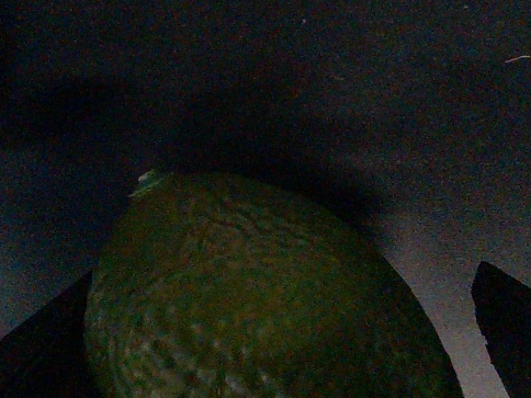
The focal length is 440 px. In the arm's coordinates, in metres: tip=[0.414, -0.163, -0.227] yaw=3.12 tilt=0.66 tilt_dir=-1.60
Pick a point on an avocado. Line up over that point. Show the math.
Avocado: at (259, 349)
Going straight down, the gripper lands at: (282, 275)
Offset right in the image ≈ -0.007 m
Offset up in the image ≈ -0.007 m
Image right, in the arm's axes = (cos(yaw), sin(yaw)) = (cos(3.12), sin(3.12)) = (-1.000, 0.022)
Image up, in the arm's axes = (-sin(yaw), cos(yaw)) = (-0.022, -1.000)
Move = offset right * image right + offset up * image up = -0.007 * (-1.000, 0.022) + (-0.007) * (-0.022, -1.000) = (0.007, 0.007) m
Goal = tip + move = (0.414, -0.163) + (0.007, 0.007) = (0.421, -0.156) m
Distance to move = sqrt(0.007^2 + 0.007^2) = 0.010 m
Lined up before the move (within 0.02 m)? 0.010 < 0.02, so yes
